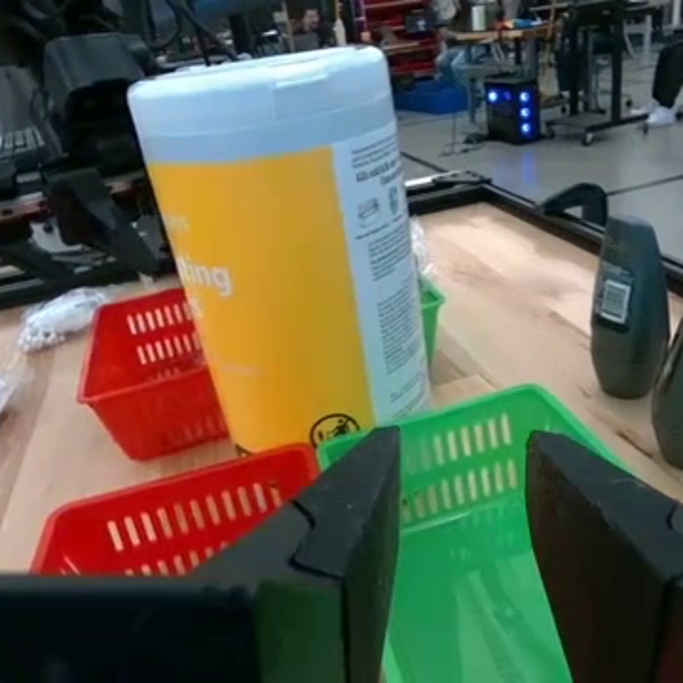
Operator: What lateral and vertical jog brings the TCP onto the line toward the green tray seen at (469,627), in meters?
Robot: 0.015 m to the right, 0.140 m down
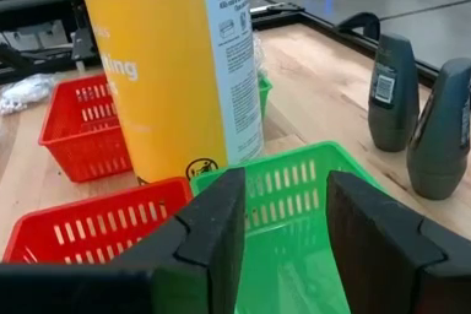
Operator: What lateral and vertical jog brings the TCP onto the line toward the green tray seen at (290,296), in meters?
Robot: 0.015 m to the right, 0.140 m down
